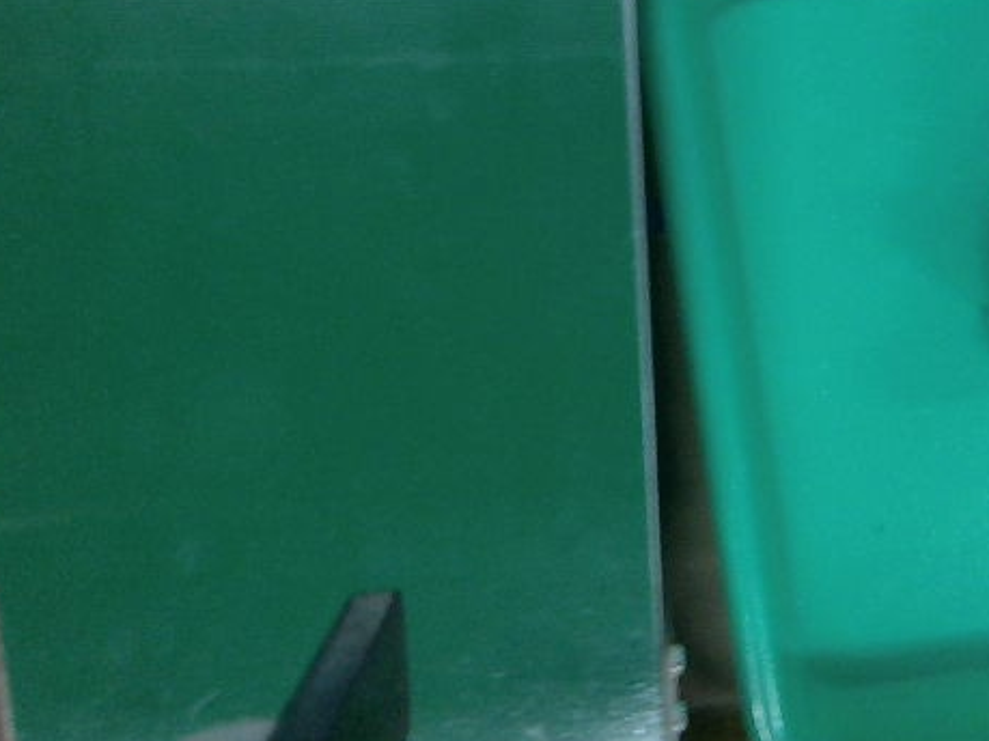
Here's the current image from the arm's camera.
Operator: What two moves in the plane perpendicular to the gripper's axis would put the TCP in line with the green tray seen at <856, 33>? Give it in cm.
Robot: right by 4.8; up by 10.2
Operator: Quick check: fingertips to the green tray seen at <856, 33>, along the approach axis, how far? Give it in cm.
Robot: 11.7
